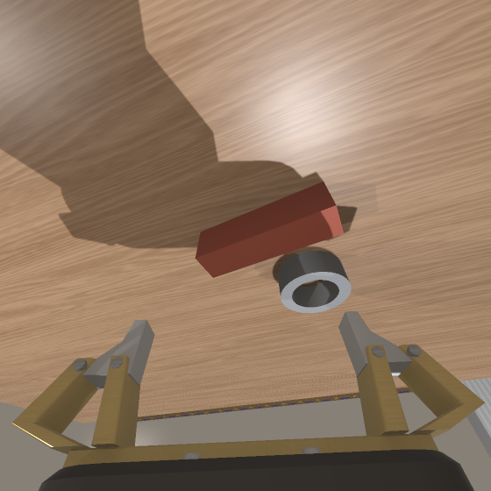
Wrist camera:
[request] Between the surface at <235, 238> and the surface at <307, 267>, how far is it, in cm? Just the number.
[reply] 5.4
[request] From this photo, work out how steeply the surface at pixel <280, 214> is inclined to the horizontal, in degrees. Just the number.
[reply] 90
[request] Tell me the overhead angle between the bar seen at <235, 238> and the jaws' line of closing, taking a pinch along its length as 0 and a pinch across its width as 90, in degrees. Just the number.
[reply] 25
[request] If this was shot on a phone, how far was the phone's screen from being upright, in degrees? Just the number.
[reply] 47
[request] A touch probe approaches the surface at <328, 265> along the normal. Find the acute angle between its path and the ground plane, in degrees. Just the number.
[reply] 0
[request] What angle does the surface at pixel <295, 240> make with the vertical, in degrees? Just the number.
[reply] 90
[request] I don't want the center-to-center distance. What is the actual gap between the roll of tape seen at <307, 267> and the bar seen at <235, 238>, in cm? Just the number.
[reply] 2.7
